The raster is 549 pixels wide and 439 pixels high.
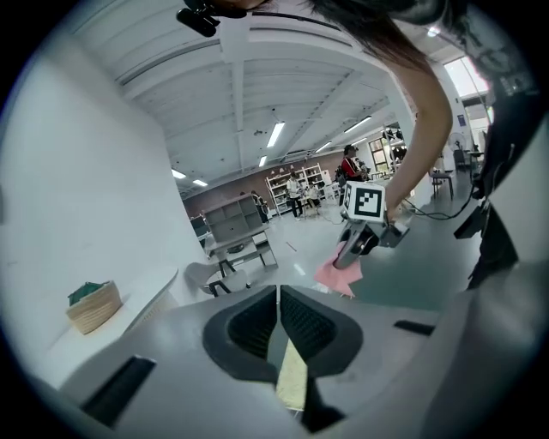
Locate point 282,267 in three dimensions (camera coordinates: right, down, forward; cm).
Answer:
(13.7, 79.5, 210.5)

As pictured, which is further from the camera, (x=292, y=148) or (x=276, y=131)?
(x=292, y=148)

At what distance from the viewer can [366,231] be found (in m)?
0.227

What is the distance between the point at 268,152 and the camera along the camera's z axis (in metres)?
3.968

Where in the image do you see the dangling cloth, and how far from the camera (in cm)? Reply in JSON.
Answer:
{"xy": [339, 275], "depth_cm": 27.7}

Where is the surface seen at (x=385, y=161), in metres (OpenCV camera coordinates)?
(4.035, -2.134, 3.601)

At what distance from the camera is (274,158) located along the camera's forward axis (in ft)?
13.625

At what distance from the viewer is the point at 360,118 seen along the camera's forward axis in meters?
2.970

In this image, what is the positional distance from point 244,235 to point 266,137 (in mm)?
2971

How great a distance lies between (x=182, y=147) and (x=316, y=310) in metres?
3.454

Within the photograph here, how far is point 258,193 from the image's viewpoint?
4.298 m

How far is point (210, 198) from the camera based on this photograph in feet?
13.455

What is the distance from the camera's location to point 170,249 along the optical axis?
1.063 metres

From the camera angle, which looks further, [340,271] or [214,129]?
[214,129]

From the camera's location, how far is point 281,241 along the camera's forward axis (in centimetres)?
308.0

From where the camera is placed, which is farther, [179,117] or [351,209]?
[179,117]

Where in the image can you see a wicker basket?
(92, 306)

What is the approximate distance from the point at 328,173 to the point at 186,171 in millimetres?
4821

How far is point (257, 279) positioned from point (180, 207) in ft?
5.201
